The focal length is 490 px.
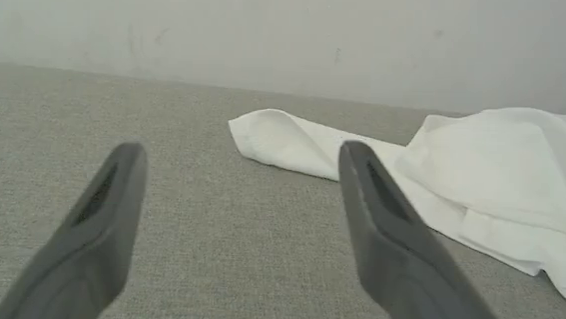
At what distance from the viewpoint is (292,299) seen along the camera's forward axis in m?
0.264

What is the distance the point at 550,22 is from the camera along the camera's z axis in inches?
25.01

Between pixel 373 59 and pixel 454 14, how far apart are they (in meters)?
0.115

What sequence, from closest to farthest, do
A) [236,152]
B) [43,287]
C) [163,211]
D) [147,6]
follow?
[43,287], [163,211], [236,152], [147,6]

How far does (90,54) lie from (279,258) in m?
0.457

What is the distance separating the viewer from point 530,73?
2.217 feet

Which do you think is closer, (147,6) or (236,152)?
(236,152)

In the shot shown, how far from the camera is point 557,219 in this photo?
31.1 cm

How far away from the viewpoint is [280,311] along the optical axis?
0.842ft

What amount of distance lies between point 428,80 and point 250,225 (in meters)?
0.453

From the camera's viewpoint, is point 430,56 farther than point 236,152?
Yes

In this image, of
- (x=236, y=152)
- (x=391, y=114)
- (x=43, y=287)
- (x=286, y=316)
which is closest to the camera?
(x=43, y=287)

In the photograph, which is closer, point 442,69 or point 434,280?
point 434,280

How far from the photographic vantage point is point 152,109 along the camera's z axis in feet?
1.357

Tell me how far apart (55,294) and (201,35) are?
0.576m

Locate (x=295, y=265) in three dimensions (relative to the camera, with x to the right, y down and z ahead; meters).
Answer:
(0.007, 0.059, 0.283)

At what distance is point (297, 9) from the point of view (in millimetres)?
603

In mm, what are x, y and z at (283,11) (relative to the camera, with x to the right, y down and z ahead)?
(0, -186, 604)

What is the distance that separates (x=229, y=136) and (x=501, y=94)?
46.5 cm

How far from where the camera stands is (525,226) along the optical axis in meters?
0.312

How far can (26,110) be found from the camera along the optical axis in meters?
0.384

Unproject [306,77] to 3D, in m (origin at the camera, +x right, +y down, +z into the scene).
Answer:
(0.032, -0.111, 0.657)

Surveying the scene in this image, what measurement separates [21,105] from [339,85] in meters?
0.407
